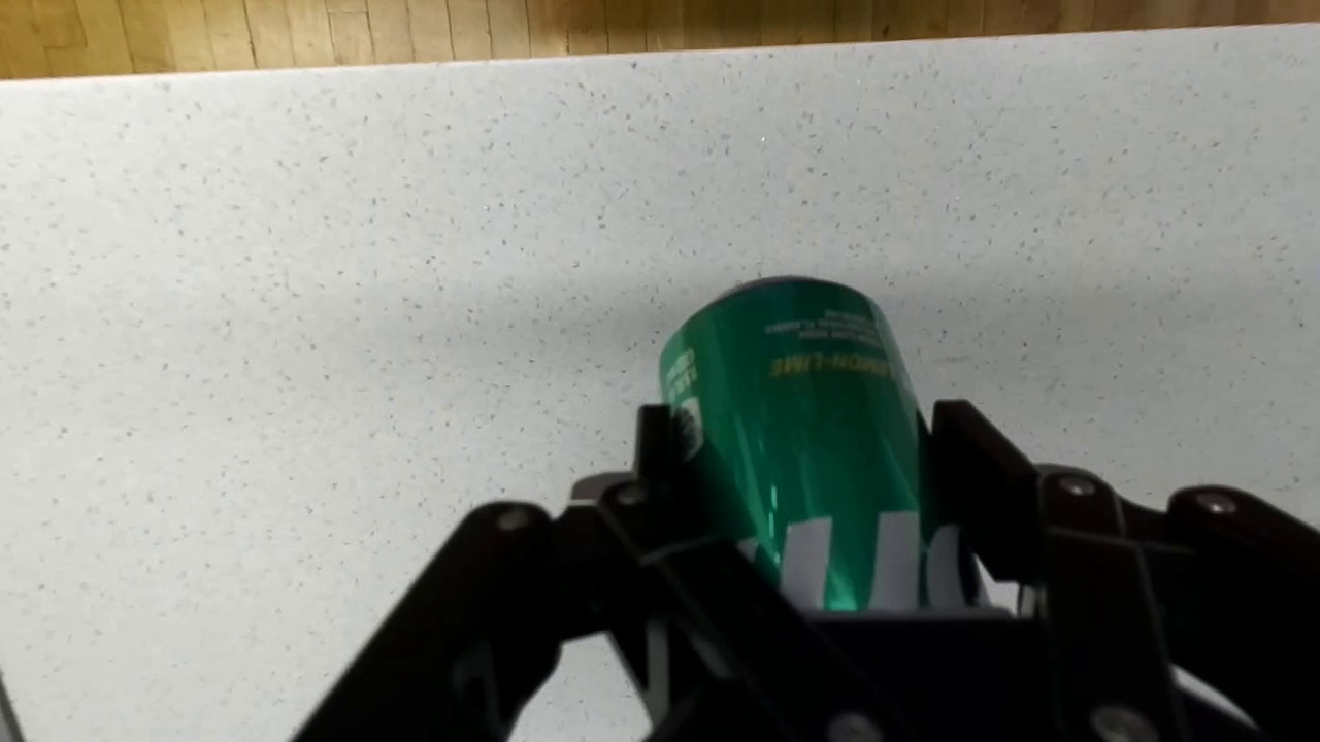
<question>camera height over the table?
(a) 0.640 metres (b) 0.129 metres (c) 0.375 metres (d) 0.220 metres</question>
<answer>(c)</answer>
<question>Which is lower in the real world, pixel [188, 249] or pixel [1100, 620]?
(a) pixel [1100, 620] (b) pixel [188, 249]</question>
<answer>(b)</answer>
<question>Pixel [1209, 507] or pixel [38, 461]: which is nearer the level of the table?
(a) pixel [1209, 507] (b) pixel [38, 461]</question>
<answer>(b)</answer>
